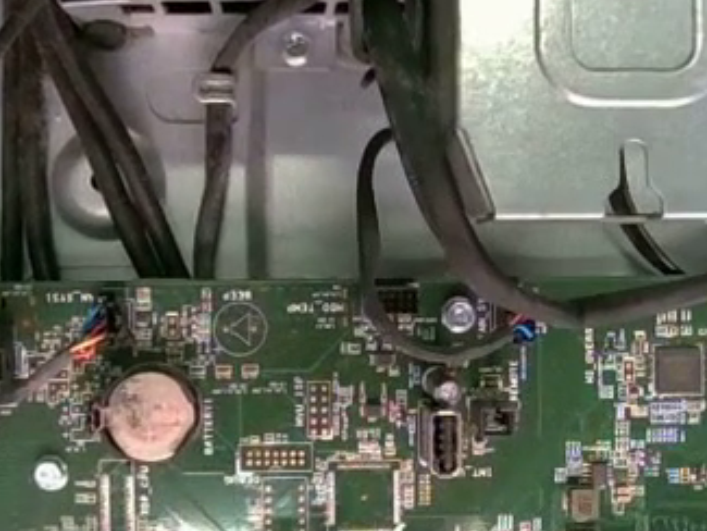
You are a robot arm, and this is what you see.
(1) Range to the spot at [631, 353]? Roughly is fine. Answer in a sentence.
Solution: The camera sees the spot at [631, 353] at a depth of 20 centimeters.
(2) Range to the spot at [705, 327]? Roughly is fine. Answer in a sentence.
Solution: Looking through the camera, the spot at [705, 327] is about 21 centimeters away.
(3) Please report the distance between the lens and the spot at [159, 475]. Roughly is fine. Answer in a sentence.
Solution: The z-distance from the camera to the spot at [159, 475] is 20 centimeters.
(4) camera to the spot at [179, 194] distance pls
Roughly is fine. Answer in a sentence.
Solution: The range from the camera to the spot at [179, 194] is 21 centimeters.
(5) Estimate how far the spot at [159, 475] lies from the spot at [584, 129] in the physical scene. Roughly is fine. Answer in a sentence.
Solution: Taking depth into account, the spot at [584, 129] and the spot at [159, 475] are 13 centimeters apart.
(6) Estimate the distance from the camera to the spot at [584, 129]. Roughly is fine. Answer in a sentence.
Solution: The camera is separated from the spot at [584, 129] by 12 centimeters.
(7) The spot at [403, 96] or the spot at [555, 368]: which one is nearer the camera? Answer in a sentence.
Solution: In this photo, of the spot at [403, 96] and the spot at [555, 368], the one closer to the camera is the spot at [403, 96].
